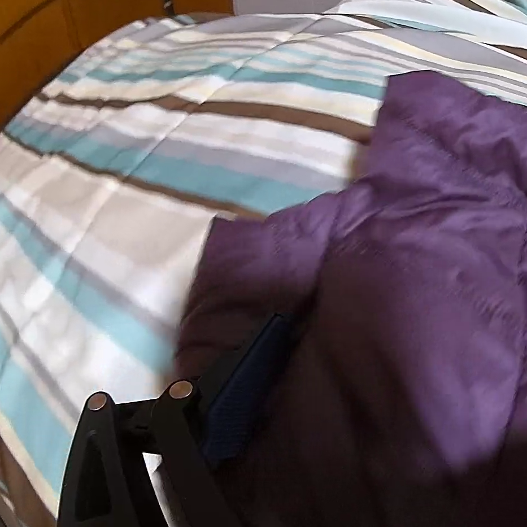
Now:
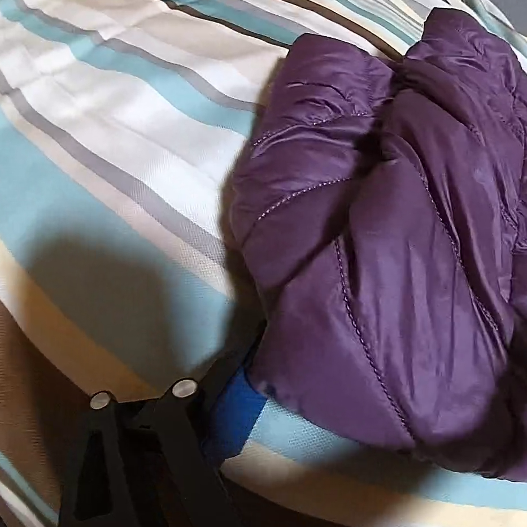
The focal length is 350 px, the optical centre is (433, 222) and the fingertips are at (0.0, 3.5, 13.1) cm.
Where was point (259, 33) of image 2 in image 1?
[198, 193]
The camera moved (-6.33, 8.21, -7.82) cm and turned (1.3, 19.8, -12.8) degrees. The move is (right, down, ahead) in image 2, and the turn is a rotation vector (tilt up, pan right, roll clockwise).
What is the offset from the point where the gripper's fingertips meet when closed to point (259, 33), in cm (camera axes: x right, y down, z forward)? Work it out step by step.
In image 1: (198, 193)
Lens distortion: noticeable, but triangulation still works here
Without the rotation = (198, 193) rotated by (-1.3, -19.8, 12.8) degrees = (-21, 103)
Shift in x = -21 − 259 = -280 px
Pixels from centre = -21 − 433 = -454 px
Depth = (focal length × move right − pixels from centre × move ahead) ÷ shift = (350 × (-6.33) − (-454) × (-7.82)) ÷ (-280) = (-2215.5 − 3550.28) ÷ (-280) = -5765.78 ÷ (-280) = 20.6 cm
Right of the camera ≈ -12.7 cm
Down from the camera ≈ -13.9 cm
Offset = (right, down, depth) − fingertips = (-12.7, -13.9, 20.6) − (0.0, 3.5, 13.1) = (-12.7, -17.4, 7.5) cm
Is that point where the fingertips would close? no
